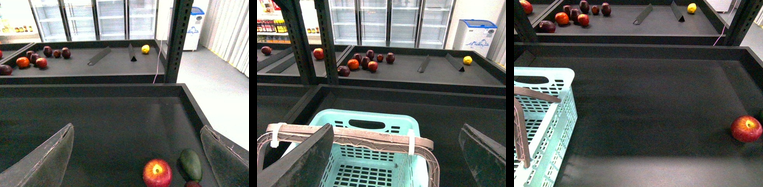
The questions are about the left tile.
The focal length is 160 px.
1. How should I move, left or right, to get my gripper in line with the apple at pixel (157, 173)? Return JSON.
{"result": "right"}
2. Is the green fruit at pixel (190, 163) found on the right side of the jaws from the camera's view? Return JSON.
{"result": true}
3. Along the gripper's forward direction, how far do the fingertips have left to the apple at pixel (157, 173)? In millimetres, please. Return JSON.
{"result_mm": 177}
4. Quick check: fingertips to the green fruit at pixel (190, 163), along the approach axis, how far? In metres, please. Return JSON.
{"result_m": 0.219}
